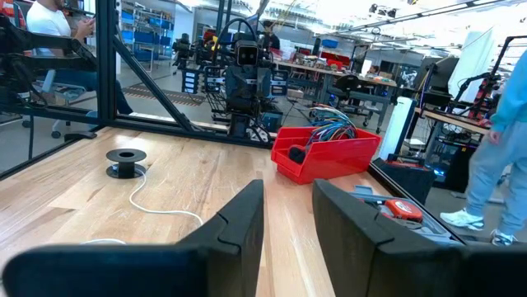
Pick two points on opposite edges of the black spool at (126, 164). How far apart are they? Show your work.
True size ~ 5.5 cm
Edge pixels: (126, 148), (126, 178)
Apparent size = 178 - 148 = 30 px
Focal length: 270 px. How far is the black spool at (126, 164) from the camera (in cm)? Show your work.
Distance from the camera = focal length * true size / apparent size = 270 * 5.5 / 30 = 49.5 cm
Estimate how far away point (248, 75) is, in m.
0.579
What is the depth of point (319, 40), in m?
4.394
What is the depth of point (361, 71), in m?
4.385
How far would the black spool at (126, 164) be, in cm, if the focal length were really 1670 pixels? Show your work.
Distance from the camera = focal length * true size / apparent size = 1670 * 5.5 / 30 = 306.2 cm
